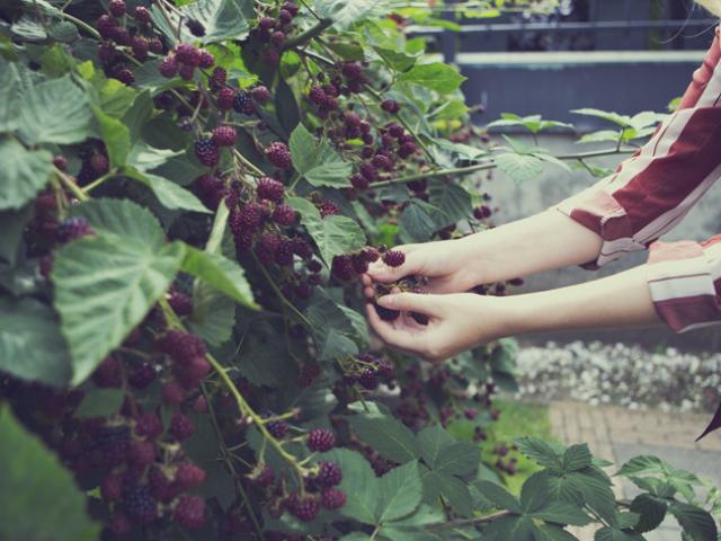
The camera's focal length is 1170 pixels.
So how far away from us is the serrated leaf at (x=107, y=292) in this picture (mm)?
837 millimeters.
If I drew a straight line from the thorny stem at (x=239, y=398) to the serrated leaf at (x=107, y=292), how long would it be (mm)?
183 millimeters.
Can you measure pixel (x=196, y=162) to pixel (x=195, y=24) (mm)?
141 millimeters.
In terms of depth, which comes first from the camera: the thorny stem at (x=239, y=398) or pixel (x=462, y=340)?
The thorny stem at (x=239, y=398).
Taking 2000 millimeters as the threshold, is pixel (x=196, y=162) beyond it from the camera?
Nope.
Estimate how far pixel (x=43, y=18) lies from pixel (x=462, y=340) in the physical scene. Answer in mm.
543 millimeters.
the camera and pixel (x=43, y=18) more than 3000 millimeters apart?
Nope.
